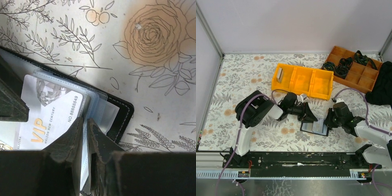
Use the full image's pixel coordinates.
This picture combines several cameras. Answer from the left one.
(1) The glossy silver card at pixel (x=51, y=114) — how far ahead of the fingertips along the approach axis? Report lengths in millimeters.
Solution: 10
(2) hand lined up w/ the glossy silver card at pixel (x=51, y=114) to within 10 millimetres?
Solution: No
